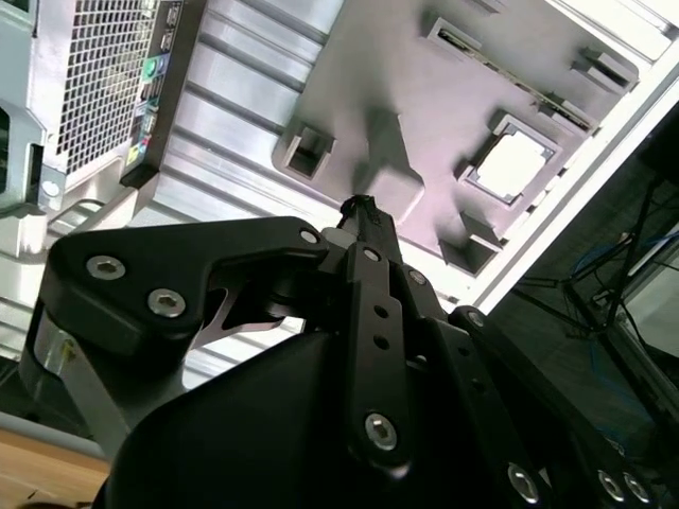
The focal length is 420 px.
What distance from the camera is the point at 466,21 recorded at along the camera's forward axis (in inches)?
11.79

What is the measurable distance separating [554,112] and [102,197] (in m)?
0.34

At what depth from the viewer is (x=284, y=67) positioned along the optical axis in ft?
1.08

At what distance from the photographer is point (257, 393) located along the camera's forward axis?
0.07 m

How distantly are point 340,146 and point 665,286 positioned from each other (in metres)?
1.33

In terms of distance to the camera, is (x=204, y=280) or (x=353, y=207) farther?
(x=353, y=207)

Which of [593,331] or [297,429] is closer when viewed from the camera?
[297,429]

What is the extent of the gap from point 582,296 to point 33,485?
1578 mm

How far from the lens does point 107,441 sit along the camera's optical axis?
0.226 feet

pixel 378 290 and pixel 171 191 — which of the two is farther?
pixel 171 191

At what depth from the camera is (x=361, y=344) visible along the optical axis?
0.270 ft

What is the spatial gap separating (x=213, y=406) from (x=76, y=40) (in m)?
0.21

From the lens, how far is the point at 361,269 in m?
0.12

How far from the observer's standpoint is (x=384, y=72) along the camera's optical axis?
32.1 cm

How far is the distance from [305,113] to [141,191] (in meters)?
0.15

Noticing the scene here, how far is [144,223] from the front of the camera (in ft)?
1.34

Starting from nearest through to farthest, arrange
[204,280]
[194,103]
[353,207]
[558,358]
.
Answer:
[204,280], [353,207], [194,103], [558,358]

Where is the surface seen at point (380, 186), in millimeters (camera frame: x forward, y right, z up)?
(219, 22, 34)

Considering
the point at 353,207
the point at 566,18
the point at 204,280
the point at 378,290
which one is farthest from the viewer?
the point at 566,18

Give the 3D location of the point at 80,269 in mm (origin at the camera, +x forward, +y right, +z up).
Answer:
(72, -45, -3)

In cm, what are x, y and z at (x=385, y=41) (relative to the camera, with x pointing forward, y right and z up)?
(31.0, 3.5, 15.5)

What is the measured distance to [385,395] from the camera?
7.3 centimetres

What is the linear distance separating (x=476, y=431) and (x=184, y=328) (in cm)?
5.4
